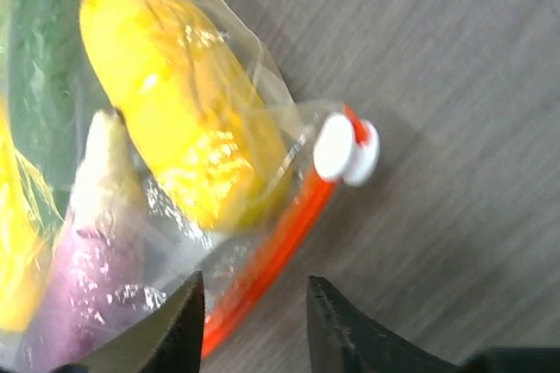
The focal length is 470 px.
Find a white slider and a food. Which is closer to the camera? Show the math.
White slider: pixel (339, 158), depth ≈ 11.1 cm
Food: pixel (211, 145), depth ≈ 13.4 cm
Compare the depths: 11.1 < 13.4
Closer: white slider
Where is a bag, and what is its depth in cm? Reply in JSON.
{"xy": [109, 143], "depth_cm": 15.2}
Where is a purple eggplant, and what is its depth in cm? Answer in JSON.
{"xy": [94, 299], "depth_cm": 16.4}
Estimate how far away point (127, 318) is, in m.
0.17
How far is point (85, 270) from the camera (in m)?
0.16
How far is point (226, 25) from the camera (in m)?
0.18
